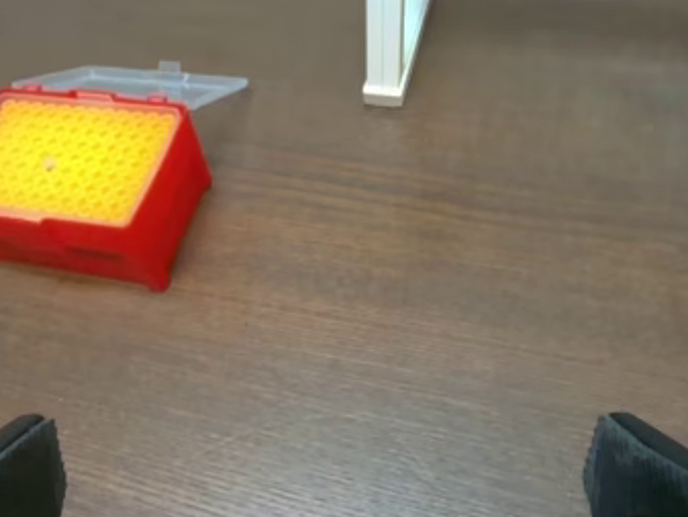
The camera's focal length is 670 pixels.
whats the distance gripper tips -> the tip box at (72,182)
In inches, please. 10.9 inches
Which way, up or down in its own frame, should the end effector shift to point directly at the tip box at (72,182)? down
